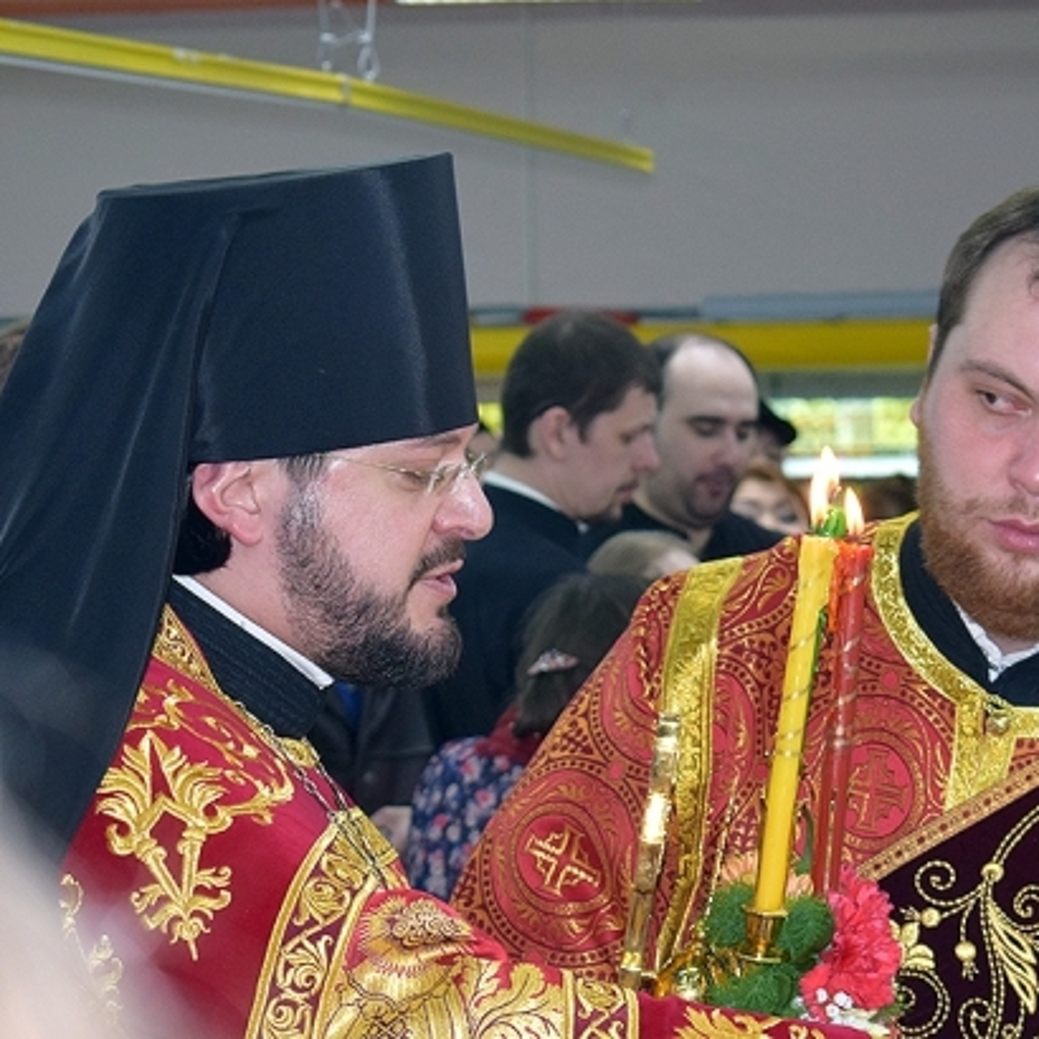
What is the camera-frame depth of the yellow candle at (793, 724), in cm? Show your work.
Edge pixels: (819, 536), (764, 914)
True size across the line of sight ≈ 27.4 cm
Size in the image = √((819 − 764)² + (914 − 536)²) = 382 px
Focal length ≈ 2290 px
Depth = focal length × true size / size in the image = 2290 × 27.4 / 382 = 164.3 cm
